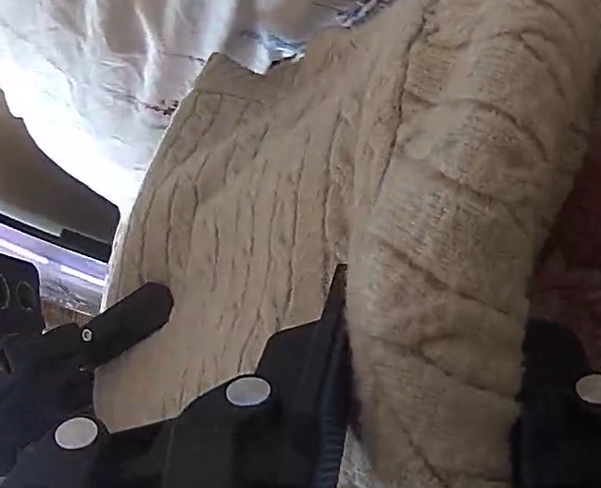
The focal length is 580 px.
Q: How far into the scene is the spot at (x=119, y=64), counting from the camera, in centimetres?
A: 33.2 cm
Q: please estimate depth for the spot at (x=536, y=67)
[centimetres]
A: 9.6 cm
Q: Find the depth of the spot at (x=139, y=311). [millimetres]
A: 232 mm
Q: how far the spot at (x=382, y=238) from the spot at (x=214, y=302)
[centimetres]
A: 11.2 cm
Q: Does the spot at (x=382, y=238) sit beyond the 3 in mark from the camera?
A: Yes
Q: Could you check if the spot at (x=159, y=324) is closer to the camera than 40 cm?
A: Yes
